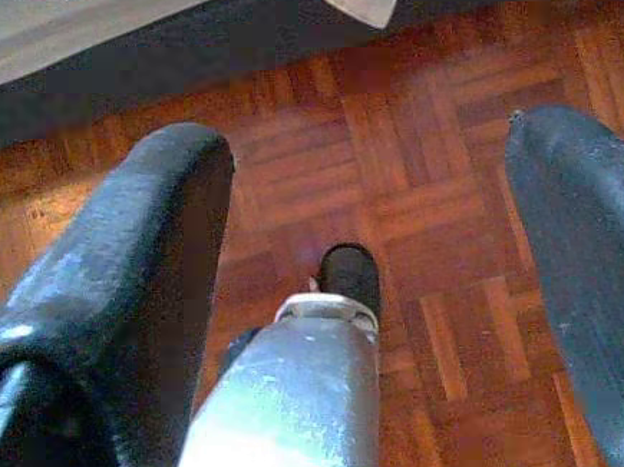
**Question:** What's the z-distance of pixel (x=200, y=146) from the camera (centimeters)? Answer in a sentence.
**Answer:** The depth of pixel (x=200, y=146) is 8.6 cm.

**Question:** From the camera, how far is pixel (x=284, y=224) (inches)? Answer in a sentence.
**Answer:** The camera is separated from pixel (x=284, y=224) by 27.0 in.

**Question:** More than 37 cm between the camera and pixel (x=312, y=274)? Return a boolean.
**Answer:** true

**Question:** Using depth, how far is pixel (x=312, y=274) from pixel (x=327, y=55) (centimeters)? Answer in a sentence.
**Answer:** Between pixel (x=312, y=274) and pixel (x=327, y=55), the distance is 25.4 cm.

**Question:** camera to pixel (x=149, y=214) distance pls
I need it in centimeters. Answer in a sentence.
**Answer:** Pixel (x=149, y=214) appears at a camera distance of 6.7 cm.

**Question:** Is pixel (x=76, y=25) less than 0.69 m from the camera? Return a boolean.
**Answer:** true

